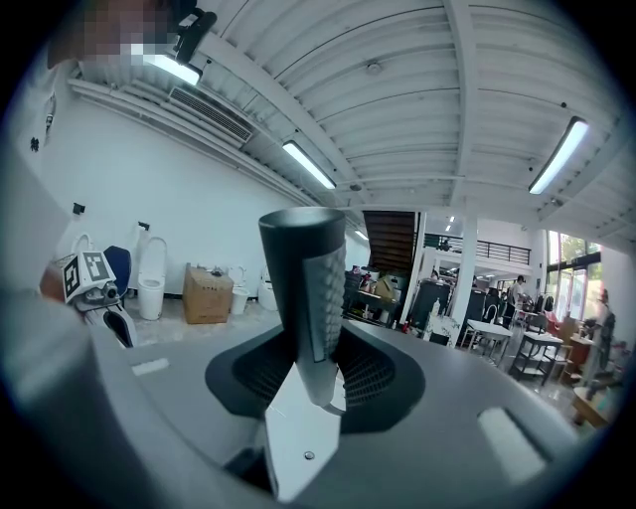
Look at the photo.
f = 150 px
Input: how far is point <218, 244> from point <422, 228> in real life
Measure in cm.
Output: Around 403.5 centimetres
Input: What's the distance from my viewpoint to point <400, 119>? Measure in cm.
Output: Around 121.2 centimetres
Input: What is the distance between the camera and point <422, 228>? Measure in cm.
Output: Around 279.1 centimetres
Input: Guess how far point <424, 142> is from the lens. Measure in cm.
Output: Around 137.5 centimetres
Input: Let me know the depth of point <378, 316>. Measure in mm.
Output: Around 2845 millimetres
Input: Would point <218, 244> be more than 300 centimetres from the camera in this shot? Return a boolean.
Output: False
